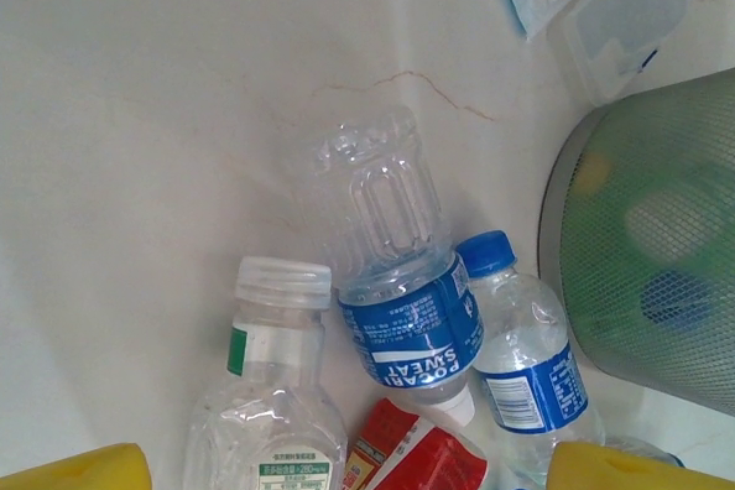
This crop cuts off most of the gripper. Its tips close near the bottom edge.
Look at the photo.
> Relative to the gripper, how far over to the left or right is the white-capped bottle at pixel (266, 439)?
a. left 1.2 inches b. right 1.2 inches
a. left 1.2 inches
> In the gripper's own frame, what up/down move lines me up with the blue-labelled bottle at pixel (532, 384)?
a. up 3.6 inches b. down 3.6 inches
b. down 3.6 inches
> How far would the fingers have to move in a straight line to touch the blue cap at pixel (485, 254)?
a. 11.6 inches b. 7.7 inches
b. 7.7 inches
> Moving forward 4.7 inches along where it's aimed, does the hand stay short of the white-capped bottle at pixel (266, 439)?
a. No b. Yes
a. No
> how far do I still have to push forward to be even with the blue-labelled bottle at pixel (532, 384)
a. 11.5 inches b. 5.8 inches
b. 5.8 inches
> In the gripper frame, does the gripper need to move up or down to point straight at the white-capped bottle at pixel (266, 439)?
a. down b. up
a. down
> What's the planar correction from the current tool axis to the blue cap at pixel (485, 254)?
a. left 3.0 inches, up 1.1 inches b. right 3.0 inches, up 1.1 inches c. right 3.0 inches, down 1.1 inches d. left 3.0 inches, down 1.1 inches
c. right 3.0 inches, down 1.1 inches
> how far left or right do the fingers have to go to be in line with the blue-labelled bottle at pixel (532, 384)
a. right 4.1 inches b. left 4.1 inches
a. right 4.1 inches
